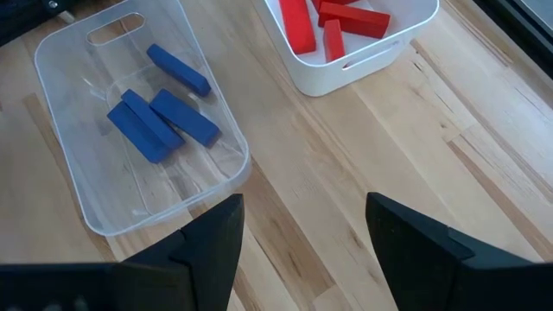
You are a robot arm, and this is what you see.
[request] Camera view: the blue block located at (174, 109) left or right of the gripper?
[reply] left
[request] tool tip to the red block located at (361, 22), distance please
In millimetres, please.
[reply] 265
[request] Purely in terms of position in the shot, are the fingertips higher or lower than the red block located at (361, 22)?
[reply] lower
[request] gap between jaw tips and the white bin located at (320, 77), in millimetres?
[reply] 176
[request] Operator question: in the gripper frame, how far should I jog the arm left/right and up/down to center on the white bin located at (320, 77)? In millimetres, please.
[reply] 24 to the right / 33 up
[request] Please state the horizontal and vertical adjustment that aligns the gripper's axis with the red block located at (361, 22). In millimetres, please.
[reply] 75 to the right / 86 up
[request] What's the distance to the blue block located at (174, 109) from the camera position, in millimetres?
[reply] 297
